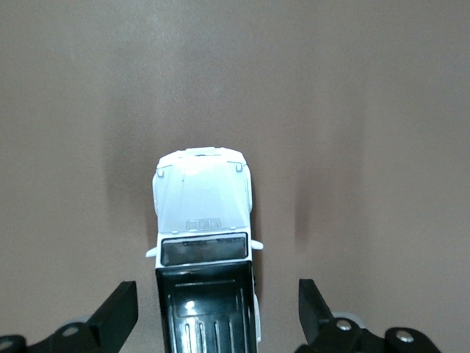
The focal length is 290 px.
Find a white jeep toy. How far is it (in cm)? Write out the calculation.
Location: (203, 242)
Endpoints: (149, 250), (251, 250)
Size in the image = 251 - 149 = 102 px
Real size ≈ 5.1 cm
Distance from the camera = focal length * real size / size in the image = 290 * 5.1 / 102 = 14.5 cm
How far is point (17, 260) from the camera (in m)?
0.17
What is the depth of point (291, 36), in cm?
16.0
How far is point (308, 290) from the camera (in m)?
0.14
